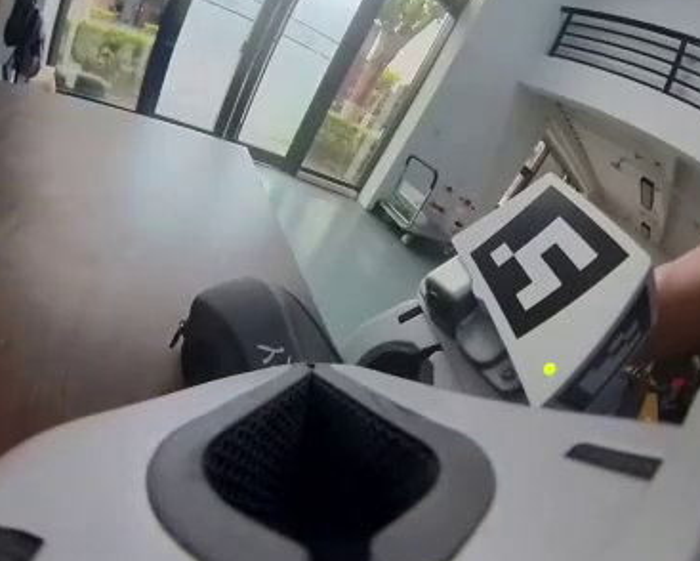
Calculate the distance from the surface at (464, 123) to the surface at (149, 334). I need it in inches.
I'd say 142.1 in.

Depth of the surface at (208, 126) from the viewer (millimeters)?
About 2219 mm.

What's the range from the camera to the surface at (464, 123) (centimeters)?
About 293.2 cm.

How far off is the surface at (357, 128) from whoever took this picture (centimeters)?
283.3 cm or so.

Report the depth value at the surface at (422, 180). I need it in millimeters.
I'd say 2869 mm.

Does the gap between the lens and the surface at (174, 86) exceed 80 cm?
Yes.

